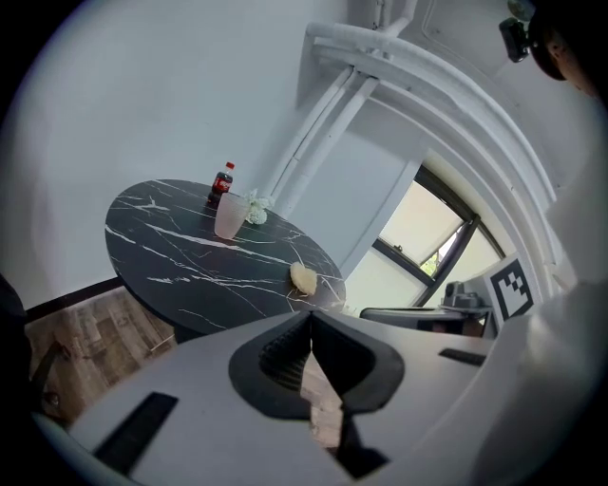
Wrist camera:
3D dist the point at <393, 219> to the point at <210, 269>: 158cm.
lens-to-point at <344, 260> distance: 113cm.
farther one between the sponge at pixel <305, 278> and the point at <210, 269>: The sponge at pixel <305, 278>.
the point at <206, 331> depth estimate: 14cm.
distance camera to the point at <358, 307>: 143cm.
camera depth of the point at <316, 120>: 80cm.
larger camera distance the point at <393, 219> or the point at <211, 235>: The point at <393, 219>.
